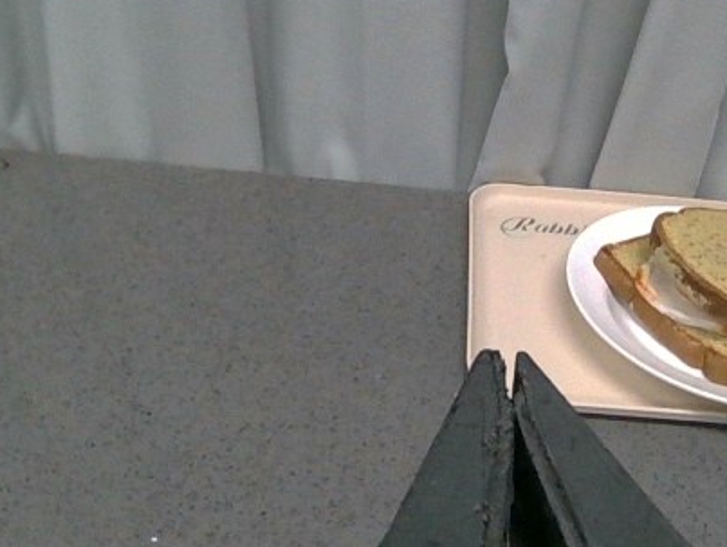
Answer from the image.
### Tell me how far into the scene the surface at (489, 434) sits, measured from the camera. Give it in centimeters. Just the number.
7.9

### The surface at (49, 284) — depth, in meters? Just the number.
0.554

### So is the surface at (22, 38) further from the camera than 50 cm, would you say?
Yes.

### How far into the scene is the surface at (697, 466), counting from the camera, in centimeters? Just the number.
41.8

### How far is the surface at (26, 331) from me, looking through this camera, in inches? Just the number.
20.2

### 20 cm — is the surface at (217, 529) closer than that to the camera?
No.

